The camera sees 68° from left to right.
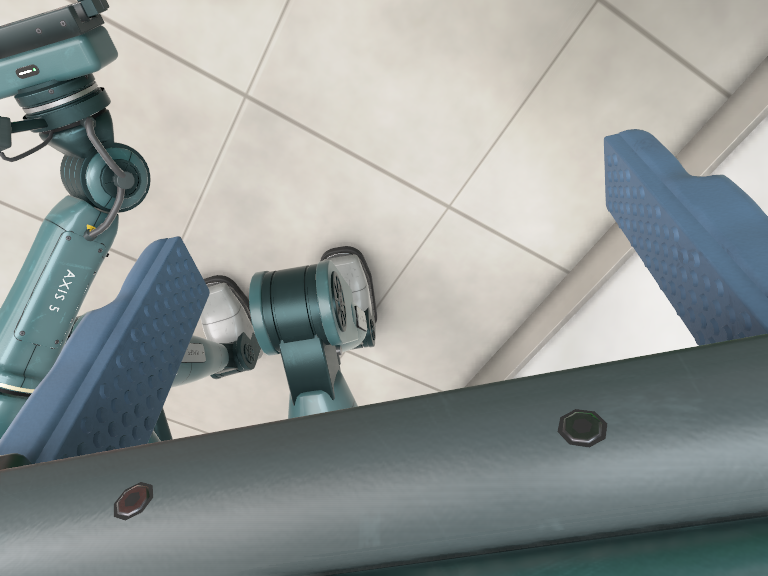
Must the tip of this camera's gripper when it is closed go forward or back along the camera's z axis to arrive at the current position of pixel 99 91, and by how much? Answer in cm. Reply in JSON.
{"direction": "forward", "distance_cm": 33.7}

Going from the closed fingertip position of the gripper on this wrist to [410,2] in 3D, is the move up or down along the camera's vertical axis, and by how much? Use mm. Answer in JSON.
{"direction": "up", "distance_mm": 410}

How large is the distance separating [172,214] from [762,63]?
3.366ft

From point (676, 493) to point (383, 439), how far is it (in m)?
0.029

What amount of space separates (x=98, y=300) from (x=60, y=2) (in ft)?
1.823

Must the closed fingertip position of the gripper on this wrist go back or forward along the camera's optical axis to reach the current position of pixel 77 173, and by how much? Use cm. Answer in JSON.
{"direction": "forward", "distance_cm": 34.0}

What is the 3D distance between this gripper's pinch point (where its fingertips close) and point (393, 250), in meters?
0.954

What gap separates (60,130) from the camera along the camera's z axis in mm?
475

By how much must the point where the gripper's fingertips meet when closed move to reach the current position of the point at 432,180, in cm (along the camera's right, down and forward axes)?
(8.5, -17.4, 87.1)

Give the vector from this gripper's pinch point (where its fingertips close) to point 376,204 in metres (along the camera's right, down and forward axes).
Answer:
(-0.015, -0.135, 0.896)

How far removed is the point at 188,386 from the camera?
130.2cm

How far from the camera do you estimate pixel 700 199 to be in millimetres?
105

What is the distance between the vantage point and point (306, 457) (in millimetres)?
64

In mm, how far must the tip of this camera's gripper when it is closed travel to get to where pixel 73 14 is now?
411

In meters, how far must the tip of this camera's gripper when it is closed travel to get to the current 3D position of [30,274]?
0.454

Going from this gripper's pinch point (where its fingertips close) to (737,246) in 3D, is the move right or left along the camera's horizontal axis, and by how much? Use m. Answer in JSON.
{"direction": "right", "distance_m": 0.056}

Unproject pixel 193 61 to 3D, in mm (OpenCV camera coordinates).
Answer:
(-300, -357, 903)

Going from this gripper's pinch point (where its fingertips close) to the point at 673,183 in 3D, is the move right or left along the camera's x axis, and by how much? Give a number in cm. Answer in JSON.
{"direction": "right", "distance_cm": 5.5}

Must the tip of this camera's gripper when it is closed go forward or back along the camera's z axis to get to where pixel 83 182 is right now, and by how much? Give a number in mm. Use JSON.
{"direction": "forward", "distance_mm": 340}

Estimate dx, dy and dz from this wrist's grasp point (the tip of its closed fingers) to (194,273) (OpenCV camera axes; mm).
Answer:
(-53, 14, 4)
